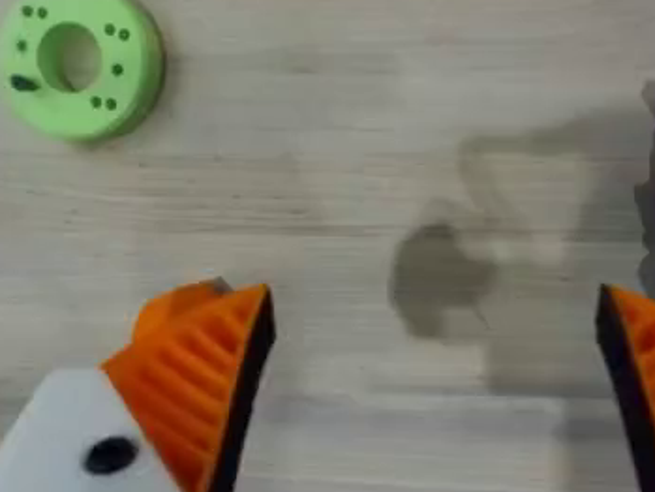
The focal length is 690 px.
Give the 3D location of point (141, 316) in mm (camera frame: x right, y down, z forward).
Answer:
(-101, 40, 400)

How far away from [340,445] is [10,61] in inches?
11.30

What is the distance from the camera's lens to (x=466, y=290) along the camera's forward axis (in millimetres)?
383

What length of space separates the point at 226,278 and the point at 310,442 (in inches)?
4.32

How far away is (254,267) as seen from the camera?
413mm

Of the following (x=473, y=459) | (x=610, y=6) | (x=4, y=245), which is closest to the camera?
(x=610, y=6)

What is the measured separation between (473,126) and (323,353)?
0.516 feet

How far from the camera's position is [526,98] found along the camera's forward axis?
36.5cm

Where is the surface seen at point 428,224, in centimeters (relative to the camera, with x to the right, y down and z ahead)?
(5.7, -1.2, 38.5)

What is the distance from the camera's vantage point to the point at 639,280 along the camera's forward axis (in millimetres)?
358

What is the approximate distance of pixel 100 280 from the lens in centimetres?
43.7

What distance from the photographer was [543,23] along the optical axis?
14.15 inches

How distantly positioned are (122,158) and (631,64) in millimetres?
293

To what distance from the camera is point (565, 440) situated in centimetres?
37.6

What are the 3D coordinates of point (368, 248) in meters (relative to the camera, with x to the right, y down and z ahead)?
(0.024, 0.002, 0.395)

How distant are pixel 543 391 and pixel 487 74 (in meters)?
0.181

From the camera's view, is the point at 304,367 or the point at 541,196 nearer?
the point at 541,196

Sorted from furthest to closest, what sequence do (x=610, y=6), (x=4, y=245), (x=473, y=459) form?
1. (x=4, y=245)
2. (x=473, y=459)
3. (x=610, y=6)

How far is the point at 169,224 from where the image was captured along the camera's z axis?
1.387 ft

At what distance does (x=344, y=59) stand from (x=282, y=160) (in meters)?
0.067

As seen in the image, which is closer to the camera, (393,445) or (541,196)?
(541,196)

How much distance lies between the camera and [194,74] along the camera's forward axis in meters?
0.410

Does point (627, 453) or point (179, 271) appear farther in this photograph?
point (179, 271)
